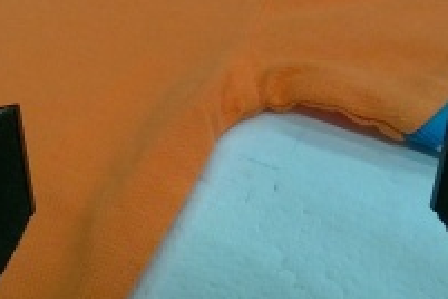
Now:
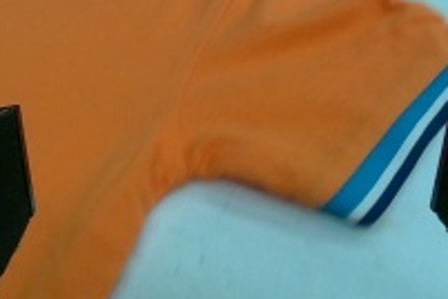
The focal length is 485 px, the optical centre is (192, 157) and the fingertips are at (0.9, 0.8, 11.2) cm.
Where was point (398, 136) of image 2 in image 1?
out of view
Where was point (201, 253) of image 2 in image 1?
[276, 179]
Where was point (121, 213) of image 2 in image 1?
[189, 137]
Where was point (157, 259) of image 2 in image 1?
[227, 184]
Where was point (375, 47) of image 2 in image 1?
out of view
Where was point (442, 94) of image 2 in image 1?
out of view
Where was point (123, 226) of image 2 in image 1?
[191, 150]
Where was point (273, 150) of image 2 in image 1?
[354, 79]
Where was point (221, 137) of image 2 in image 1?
[297, 65]
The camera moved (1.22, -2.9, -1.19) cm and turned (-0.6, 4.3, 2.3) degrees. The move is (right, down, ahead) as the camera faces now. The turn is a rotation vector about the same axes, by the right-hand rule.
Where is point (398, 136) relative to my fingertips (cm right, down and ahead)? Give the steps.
Match in image 1: out of view, so can't triangulate
Estimated depth ≈ 19.7 cm
Right of the camera = (x − centre x) × depth / focal length = (398 − 192) × 19.7 / 485 = 8.4 cm
Down from the camera = (y − centre y) × depth / focal length = (136 − 157) × 19.7 / 485 = -0.9 cm
From the fingertips = (right, down, depth) − fingertips = (8.4, -0.9, 19.7) − (0.9, 0.8, 11.2) = (7.5, -1.7, 8.5) cm
Between the fingers? no
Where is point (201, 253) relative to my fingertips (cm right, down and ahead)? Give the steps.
Match in image 1: (276, 179)
Lens distortion: small
Without the rotation = (276, 179) rotated by (0.6, -4.3, -2.3) degrees = (240, 171)
Shift in y = 171 − 253 = -82 px
Pixels from centre = 171 − 157 = 14 px
Depth = (focal length × move down − pixels from centre × move ahead) / shift = (485 × (-2.9) − 14 × (-1.19)) / (-82) = (-1406.5 − (-16.66)) / (-82) = -1389.84 / (-82) = 16.9 cm
Right of the camera = (x − centre x) × depth / focal length = (201 − 192) × 16.9 / 485 = 0.3 cm
Down from the camera = (y − centre y) × depth / focal length = (253 − 157) × 16.9 / 485 = 3.3 cm
From the fingertips = (right, down, depth) − fingertips = (0.3, 3.3, 16.9) − (0.9, 0.8, 11.2) = (-0.6, 2.5, 5.7) cm
Between the fingers? no
